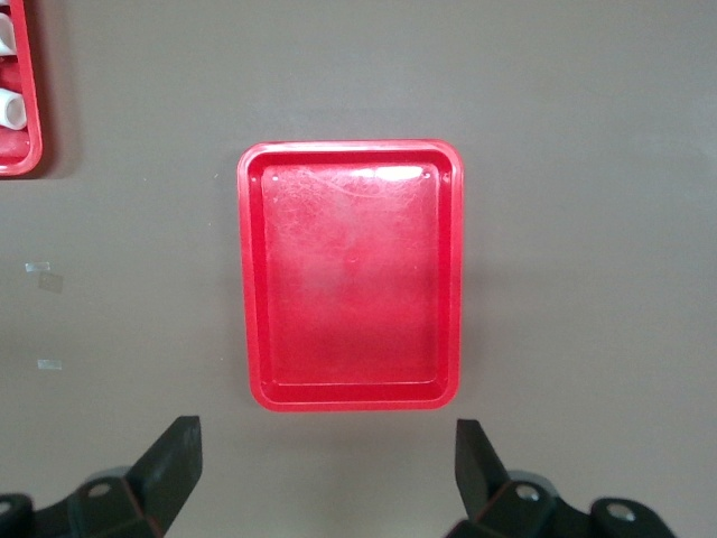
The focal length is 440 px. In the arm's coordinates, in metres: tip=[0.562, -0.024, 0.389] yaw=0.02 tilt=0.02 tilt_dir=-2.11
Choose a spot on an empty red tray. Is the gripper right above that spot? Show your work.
Empty red tray: pixel (251, 280)
Spot straight below the gripper: (352, 277)
Gap right in the image ≈ -0.121 m
Gap up in the image ≈ 0.002 m
Image right, in the arm's axes = (cos(yaw), sin(yaw)) = (cos(0.02), sin(0.02)) = (1.000, 0.020)
Image up, in the arm's axes = (-sin(yaw), cos(yaw)) = (-0.020, 1.000)
Move = gap right * image right + gap up * image up = -0.121 * (1.000, 0.020) + 0.002 * (-0.020, 1.000) = (-0.121, 0.000) m
Target = tip + move = (0.562, -0.024) + (-0.121, 0.000) = (0.441, -0.024) m
Length of the move = sqrt((-0.121)^2 + 0.000^2) = 0.121 m
Lined up (within 0.02 m)? 0.121 >= 0.02, so no
